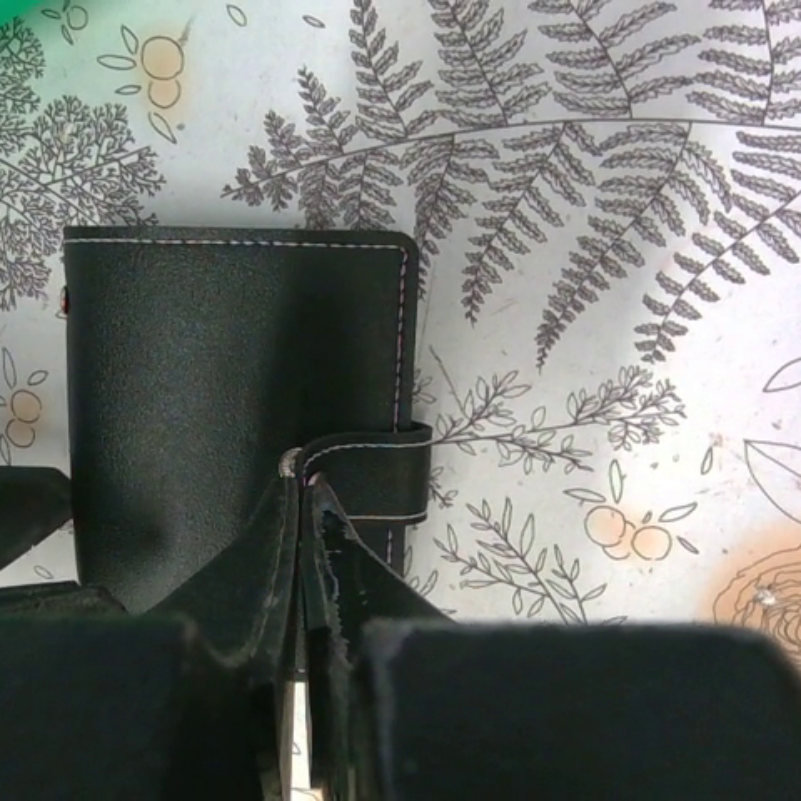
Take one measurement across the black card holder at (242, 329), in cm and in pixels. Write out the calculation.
Actual span ≈ 7.9 cm
Edges: (71, 419), (411, 411)
Span in pixels = √((411 − 71)² + (419 − 411)²) = 340 px
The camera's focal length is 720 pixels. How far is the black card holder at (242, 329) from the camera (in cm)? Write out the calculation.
Depth = focal length × actual span / span in pixels = 720 × 7.9 / 340 = 16.7 cm
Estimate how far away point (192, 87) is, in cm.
16.9
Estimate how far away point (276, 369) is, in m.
0.158
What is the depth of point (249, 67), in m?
0.165
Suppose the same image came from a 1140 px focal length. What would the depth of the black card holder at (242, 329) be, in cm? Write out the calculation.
Depth = focal length × actual span / span in pixels = 1140 × 7.9 / 340 = 26.5 cm
